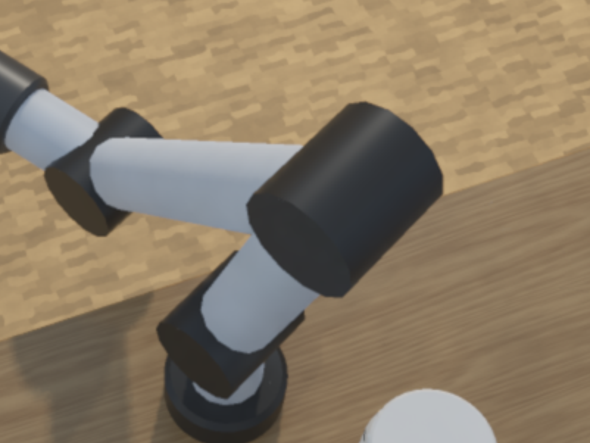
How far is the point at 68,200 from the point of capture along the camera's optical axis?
913 mm

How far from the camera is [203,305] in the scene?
0.79 m

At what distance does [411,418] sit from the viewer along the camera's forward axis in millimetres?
808

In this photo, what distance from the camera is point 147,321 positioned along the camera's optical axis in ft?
3.05

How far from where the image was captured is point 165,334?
80.7 cm

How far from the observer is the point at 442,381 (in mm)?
925

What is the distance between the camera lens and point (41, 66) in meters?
2.06

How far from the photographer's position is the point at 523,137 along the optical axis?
2071 millimetres

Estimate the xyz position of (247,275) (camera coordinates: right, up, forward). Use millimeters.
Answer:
(-24, -28, 695)

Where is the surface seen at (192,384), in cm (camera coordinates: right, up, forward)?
(-6.5, -10.4, 87.1)

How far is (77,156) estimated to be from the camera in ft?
2.92
